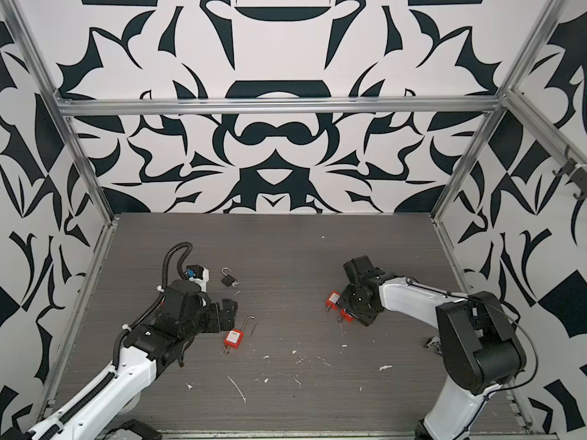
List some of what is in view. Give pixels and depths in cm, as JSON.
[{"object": "small black padlock", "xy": [228, 279], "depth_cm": 106.6}]
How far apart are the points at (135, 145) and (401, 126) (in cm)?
81.0
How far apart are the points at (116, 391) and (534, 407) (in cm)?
96.7
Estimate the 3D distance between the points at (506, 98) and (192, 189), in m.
0.948
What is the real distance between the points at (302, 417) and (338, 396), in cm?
10.4
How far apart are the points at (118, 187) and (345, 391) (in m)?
0.964
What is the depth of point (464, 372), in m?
0.502
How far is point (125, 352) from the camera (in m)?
0.554
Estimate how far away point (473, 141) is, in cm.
104.7
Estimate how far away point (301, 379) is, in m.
0.874
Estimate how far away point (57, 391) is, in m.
0.870
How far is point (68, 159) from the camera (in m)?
1.062
